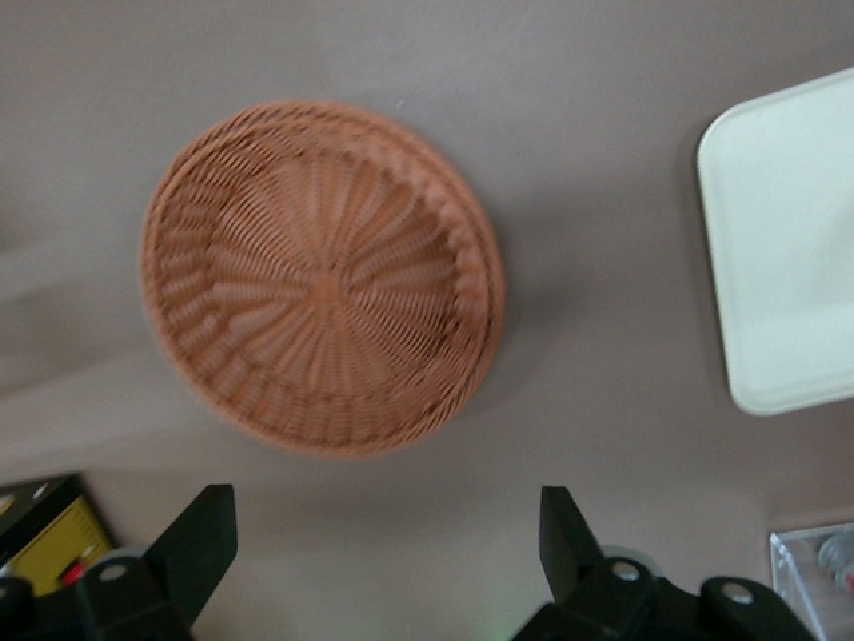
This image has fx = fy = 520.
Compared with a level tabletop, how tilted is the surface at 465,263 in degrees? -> about 59 deg
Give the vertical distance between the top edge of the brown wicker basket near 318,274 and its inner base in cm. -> about 4.5 centimetres
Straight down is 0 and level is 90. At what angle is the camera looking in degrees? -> about 21 deg
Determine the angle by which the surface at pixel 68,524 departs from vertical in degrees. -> about 2 deg
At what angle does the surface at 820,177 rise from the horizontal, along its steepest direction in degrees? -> about 0 deg
